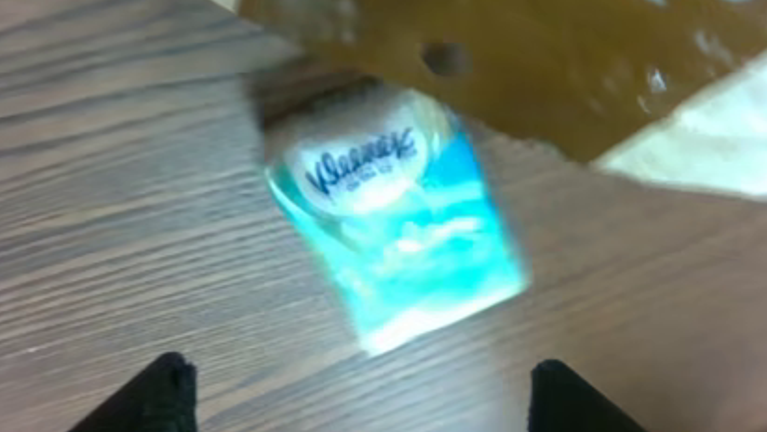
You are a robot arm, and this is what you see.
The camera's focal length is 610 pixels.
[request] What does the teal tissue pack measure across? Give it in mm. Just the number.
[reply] 51
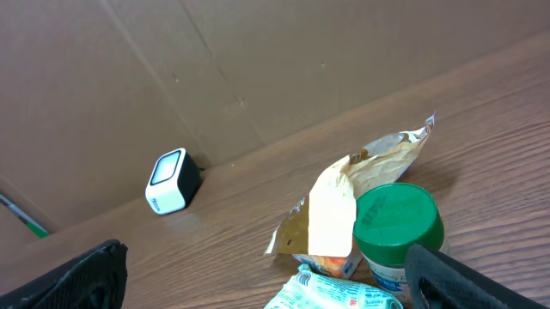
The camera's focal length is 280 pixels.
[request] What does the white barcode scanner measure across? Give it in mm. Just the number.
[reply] 123
